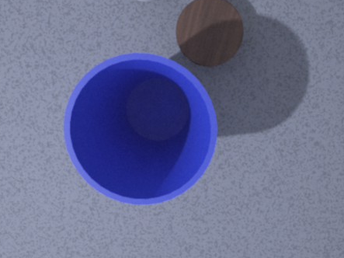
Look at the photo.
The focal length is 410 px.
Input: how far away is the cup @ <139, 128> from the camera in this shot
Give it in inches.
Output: 12.3 inches
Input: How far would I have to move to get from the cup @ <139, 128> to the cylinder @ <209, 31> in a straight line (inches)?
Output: 3.4 inches
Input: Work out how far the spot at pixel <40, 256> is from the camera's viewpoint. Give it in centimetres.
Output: 33.4 centimetres
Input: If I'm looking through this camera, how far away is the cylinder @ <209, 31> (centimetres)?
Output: 28.1 centimetres
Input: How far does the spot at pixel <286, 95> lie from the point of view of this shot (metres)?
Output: 0.307 metres
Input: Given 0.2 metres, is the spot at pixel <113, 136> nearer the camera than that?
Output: No
